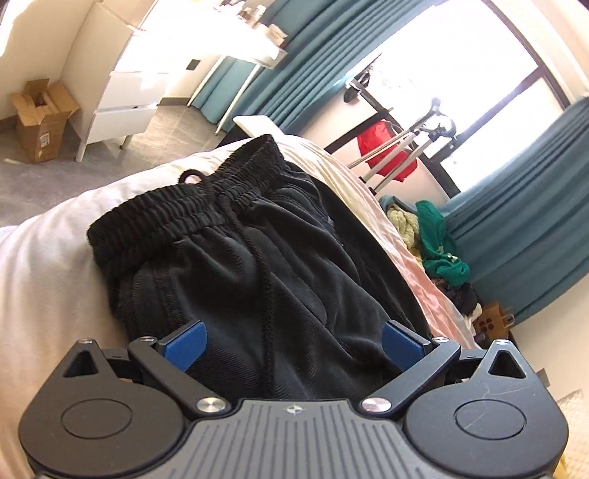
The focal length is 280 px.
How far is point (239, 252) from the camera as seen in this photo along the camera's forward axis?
0.749 ft

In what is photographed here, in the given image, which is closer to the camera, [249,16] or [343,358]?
[343,358]

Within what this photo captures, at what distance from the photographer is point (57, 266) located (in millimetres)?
167

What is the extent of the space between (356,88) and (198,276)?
1.92 meters

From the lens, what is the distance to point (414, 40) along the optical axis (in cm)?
156.1

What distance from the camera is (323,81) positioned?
1.66 m

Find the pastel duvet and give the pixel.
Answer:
(46, 264)

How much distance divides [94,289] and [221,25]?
1.29 m

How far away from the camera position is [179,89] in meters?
1.72

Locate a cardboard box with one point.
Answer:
(42, 117)

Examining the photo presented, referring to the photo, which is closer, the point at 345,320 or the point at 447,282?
the point at 345,320

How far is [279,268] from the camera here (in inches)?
12.04

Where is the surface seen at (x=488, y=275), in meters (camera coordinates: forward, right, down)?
(1.769, 1.482, 0.253)

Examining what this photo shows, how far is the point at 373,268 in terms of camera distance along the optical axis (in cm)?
50.9

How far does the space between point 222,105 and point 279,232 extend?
195.0 centimetres

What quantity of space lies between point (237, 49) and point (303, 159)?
1071mm

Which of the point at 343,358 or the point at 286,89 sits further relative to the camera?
the point at 286,89

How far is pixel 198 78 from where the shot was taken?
177.2 cm

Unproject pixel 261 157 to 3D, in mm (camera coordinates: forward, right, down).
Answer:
(401, -48, -121)
